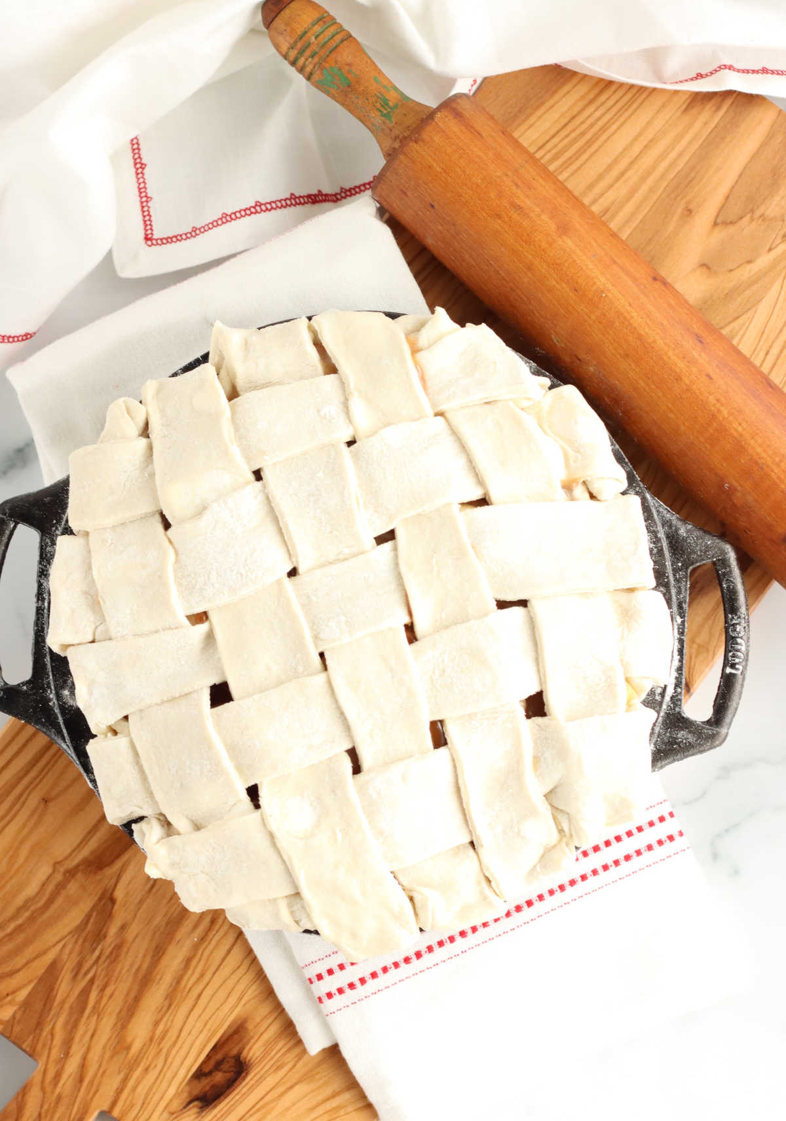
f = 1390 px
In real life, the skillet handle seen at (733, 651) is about 97 mm long.
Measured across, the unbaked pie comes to 248 mm.
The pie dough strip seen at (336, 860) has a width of 34 mm.
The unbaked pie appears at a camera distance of 542 mm.
